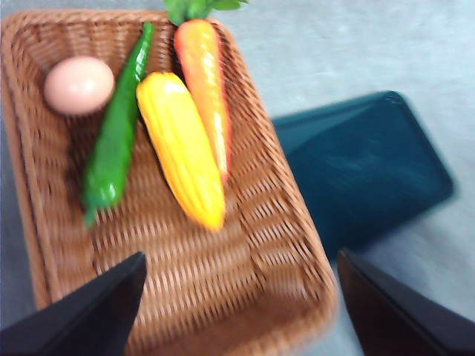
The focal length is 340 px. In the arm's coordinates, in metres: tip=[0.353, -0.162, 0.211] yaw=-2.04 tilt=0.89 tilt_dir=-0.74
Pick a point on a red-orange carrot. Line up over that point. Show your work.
Red-orange carrot: at (202, 81)
Spot straight below the gripper: (178, 313)
Error right in the image: about -0.003 m
Error up in the image: about 0.183 m
Image right, in the arm's axes = (cos(yaw), sin(yaw)) = (cos(-2.04), sin(-2.04)) = (-0.452, -0.892)
Image up, in the arm's axes = (-sin(yaw), cos(yaw)) = (0.892, -0.452)
Move = error right * image right + error up * image up = -0.003 * (-0.452, -0.892) + 0.183 * (0.892, -0.452) = (0.165, -0.080) m
Goal = tip + move = (0.353, -0.162) + (0.165, -0.080) = (0.518, -0.242) m
Distance to move = sqrt(0.165^2 + (-0.080)^2) = 0.183 m
Lined up before moving (within 0.02 m)? 0.183 >= 0.02, so no
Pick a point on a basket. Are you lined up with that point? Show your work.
Basket: at (282, 245)
Spot straight below the gripper: (178, 313)
Error right in the image: about 0.079 m
Error up in the image: about 0.052 m
Image right, in the arm's axes = (cos(yaw), sin(yaw)) = (cos(-2.04), sin(-2.04)) = (-0.452, -0.892)
Image up, in the arm's axes = (-sin(yaw), cos(yaw)) = (0.892, -0.452)
Move = error right * image right + error up * image up = 0.079 * (-0.452, -0.892) + 0.052 * (0.892, -0.452) = (0.011, -0.094) m
Goal = tip + move = (0.353, -0.162) + (0.011, -0.094) = (0.364, -0.256) m
Distance to move = sqrt(0.011^2 + (-0.094)^2) = 0.095 m
Lined up (within 0.02 m)? 0.095 >= 0.02, so no
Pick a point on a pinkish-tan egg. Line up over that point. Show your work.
Pinkish-tan egg: at (78, 84)
Spot straight below the gripper: (178, 313)
Error right in the image: about -0.102 m
Error up in the image: about 0.167 m
Image right, in the arm's axes = (cos(yaw), sin(yaw)) = (cos(-2.04), sin(-2.04)) = (-0.452, -0.892)
Image up, in the arm's axes = (-sin(yaw), cos(yaw)) = (0.892, -0.452)
Move = error right * image right + error up * image up = -0.102 * (-0.452, -0.892) + 0.167 * (0.892, -0.452) = (0.195, 0.015) m
Goal = tip + move = (0.353, -0.162) + (0.195, 0.015) = (0.548, -0.147) m
Distance to move = sqrt(0.195^2 + 0.015^2) = 0.196 m
Lined up before moving (within 0.02 m)? 0.196 >= 0.02, so no
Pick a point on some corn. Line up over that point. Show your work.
Corn: at (180, 148)
Spot straight below the gripper: (178, 313)
Error right in the image: about -0.016 m
Error up in the image: about 0.118 m
Image right, in the arm's axes = (cos(yaw), sin(yaw)) = (cos(-2.04), sin(-2.04)) = (-0.452, -0.892)
Image up, in the arm's axes = (-sin(yaw), cos(yaw)) = (0.892, -0.452)
Move = error right * image right + error up * image up = -0.016 * (-0.452, -0.892) + 0.118 * (0.892, -0.452) = (0.112, -0.039) m
Goal = tip + move = (0.353, -0.162) + (0.112, -0.039) = (0.465, -0.201) m
Distance to move = sqrt(0.112^2 + (-0.039)^2) = 0.119 m
Lined up before moving (within 0.02 m)? 0.119 >= 0.02, so no
